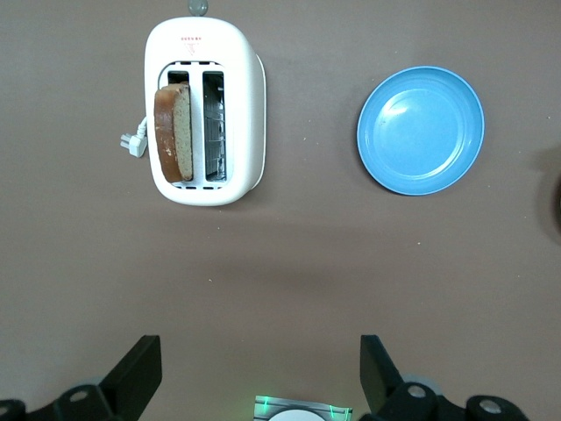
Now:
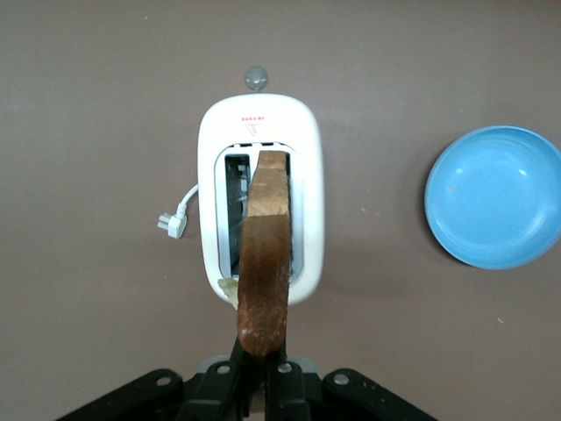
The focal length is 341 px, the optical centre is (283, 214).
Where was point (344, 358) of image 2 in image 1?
[284, 269]
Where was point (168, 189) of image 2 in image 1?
[130, 112]
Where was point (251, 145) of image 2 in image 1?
[190, 63]
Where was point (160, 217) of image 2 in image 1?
[122, 137]
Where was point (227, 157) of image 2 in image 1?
[170, 73]
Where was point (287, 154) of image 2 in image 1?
[222, 73]
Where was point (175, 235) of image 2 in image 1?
[136, 154]
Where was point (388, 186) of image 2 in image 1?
[327, 118]
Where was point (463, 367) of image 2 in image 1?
[385, 281]
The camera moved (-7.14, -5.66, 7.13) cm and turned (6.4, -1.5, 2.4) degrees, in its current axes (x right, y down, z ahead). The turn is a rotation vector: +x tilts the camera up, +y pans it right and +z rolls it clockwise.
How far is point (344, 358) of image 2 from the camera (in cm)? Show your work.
Match in image 1: (284, 269)
Lens distortion: small
Corrected for the turn = (284, 269) rotated by (-6.4, 1.5, -2.4) degrees = (296, 309)
Disparity in y = 309 − 358 = -49 px
Pixels from centre = 309 − 214 = 95 px
Depth = (focal length × move down − pixels from centre × move ahead) ÷ disparity = (341 × (-5.66) − 95 × 7.13) ÷ (-49) = (-1930.06 − 677.35) ÷ (-49) = -2607.41 ÷ (-49) = 53.2 cm
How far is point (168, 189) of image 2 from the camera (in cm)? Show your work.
Match in image 1: (130, 112)
Lens distortion: small
Corrected for the turn = (130, 112) rotated by (-6.4, 1.5, -2.4) degrees = (141, 159)
Disparity in y = 159 − 189 = -30 px
Pixels from centre = 159 − 214 = -55 px
Depth = (focal length × move down − pixels from centre × move ahead) ÷ disparity = (341 × (-5.66) − (-55) × 7.13) ÷ (-30) = (-1930.06 − (-392.15)) ÷ (-30) = -1537.91 ÷ (-30) = 51.3 cm
